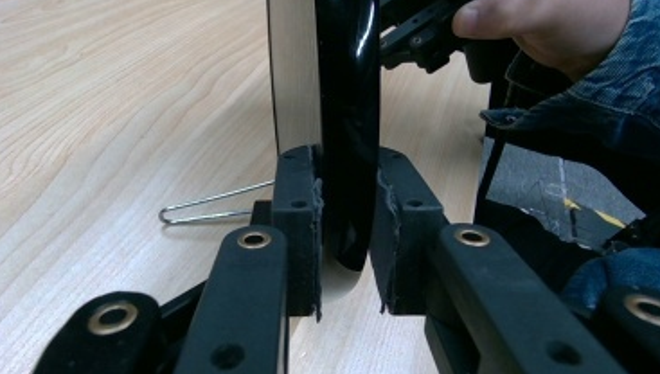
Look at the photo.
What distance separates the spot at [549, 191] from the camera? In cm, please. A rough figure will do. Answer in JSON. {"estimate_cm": 135}
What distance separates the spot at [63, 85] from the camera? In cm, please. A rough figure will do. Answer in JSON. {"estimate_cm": 28}
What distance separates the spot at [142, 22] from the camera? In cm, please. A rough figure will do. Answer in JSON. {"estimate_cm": 36}
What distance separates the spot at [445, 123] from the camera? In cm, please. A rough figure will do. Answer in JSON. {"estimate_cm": 36}
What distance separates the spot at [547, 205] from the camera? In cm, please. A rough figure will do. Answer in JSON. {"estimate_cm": 129}
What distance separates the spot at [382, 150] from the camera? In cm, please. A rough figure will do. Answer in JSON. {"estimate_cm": 12}
